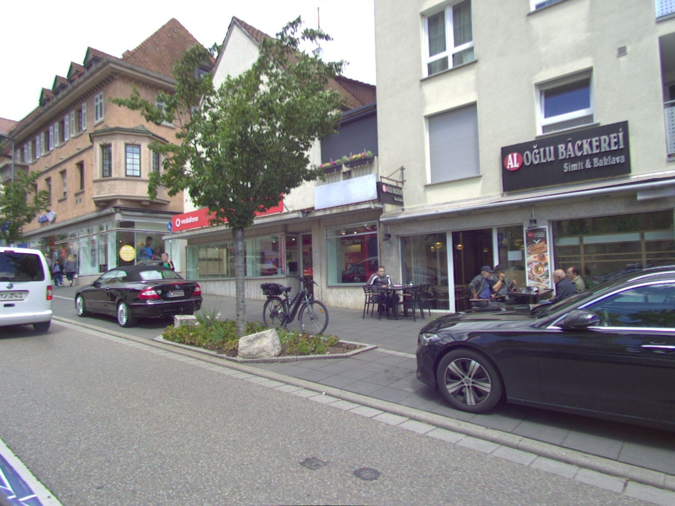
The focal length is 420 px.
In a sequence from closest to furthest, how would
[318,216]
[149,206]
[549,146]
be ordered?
[549,146], [318,216], [149,206]

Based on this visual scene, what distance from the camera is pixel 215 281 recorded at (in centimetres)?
1710

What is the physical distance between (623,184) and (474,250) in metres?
8.11

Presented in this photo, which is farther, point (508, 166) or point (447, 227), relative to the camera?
point (447, 227)

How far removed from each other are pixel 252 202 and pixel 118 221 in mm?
14554

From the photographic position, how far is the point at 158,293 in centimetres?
942

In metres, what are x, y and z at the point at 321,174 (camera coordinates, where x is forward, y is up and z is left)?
(8.71, 1.57, 0.33)

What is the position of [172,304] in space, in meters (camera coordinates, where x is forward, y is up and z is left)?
(9.65, -1.16, 3.81)

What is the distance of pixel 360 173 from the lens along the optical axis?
40.9 feet

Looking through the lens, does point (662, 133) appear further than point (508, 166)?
No

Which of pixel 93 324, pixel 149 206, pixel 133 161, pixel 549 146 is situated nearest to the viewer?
pixel 549 146

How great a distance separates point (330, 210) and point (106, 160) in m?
13.5

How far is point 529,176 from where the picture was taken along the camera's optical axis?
9.36m

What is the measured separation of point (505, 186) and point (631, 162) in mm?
2352

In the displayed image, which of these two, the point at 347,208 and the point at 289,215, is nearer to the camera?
the point at 347,208

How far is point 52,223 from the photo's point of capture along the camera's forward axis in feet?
81.1

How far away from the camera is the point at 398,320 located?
33.0ft

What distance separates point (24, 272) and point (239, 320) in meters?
4.70

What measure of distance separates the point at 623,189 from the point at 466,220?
317 centimetres

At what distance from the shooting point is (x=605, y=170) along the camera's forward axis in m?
8.47

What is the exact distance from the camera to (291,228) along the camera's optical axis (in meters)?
14.3

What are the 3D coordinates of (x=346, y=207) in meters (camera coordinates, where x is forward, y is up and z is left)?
(11.90, 1.24, -0.24)

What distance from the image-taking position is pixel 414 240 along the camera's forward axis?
12304mm
